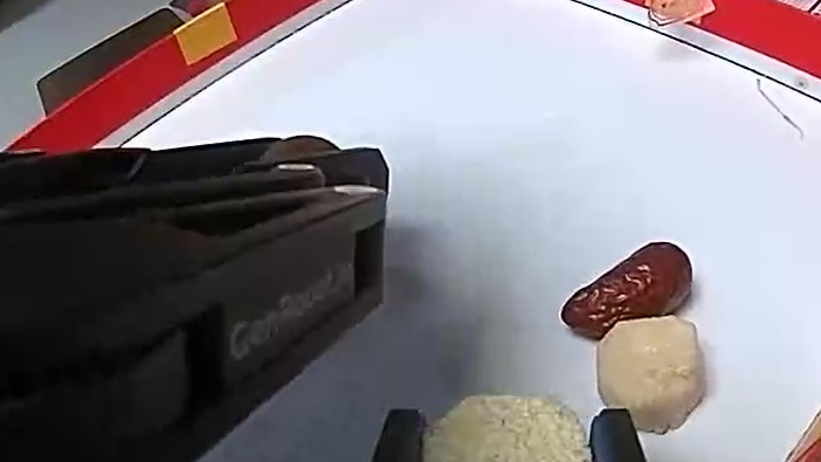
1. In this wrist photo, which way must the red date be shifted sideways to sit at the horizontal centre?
left
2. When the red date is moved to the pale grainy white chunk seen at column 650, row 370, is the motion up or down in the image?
down
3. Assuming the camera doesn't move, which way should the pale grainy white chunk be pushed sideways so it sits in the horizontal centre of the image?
left
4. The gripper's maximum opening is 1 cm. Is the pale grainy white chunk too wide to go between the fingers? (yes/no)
Yes.
